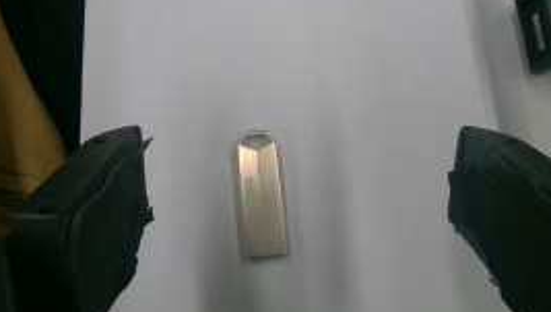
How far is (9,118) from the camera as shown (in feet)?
0.61

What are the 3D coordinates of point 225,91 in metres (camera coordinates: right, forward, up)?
(-0.016, 0.147, 0.021)

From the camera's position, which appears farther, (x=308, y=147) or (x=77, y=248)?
(x=308, y=147)

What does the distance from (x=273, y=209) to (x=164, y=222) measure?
0.03m

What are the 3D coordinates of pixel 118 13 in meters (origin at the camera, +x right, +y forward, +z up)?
(-0.054, 0.150, 0.049)

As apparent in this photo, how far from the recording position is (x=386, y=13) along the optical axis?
15.2 centimetres

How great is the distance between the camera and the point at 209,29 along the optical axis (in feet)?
0.49

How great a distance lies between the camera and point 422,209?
143mm

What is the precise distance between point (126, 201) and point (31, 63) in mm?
157

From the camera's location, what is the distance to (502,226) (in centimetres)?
7.5

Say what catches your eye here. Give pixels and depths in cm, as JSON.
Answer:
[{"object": "bench", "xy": [341, 1], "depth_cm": 15.2}, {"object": "USB stick", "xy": [261, 195], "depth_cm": 14.0}]

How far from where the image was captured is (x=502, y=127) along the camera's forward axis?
0.482ft

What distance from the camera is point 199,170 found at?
14.3 centimetres

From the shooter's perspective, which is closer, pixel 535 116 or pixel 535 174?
pixel 535 174

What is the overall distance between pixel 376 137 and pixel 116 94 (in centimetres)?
8.6

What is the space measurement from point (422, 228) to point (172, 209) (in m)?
0.08

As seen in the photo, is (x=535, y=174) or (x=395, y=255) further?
(x=395, y=255)

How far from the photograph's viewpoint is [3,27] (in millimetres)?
196
